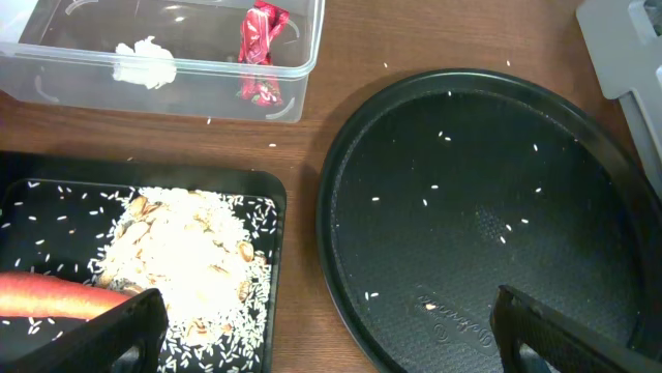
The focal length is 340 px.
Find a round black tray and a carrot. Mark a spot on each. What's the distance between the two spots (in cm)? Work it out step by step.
Round black tray: at (486, 195), depth ≈ 35.4 cm
Carrot: at (37, 295), depth ≈ 25.2 cm
Gap across the image ≈ 39.3 cm
Depth gap = 35.4 - 25.2 = 10.2 cm
Total distance = sqrt(gap across the image^2 + depth gap^2) = sqrt(39.3^2 + 10.2^2) = 40.6 cm
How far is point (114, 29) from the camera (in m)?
0.382
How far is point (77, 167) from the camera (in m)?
0.303
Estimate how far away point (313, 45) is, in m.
0.280
